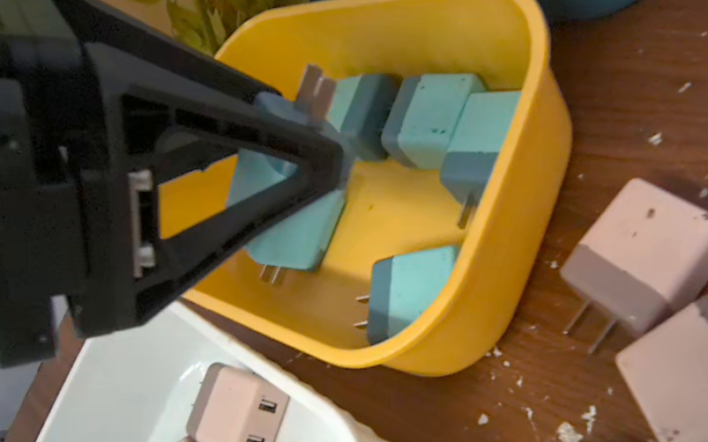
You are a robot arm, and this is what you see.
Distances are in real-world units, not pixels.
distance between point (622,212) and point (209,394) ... 0.230 metres
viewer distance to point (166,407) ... 0.383 metres
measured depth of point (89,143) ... 0.147 metres
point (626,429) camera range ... 0.214 metres
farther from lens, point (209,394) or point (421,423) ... point (209,394)
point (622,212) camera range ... 0.227 metres
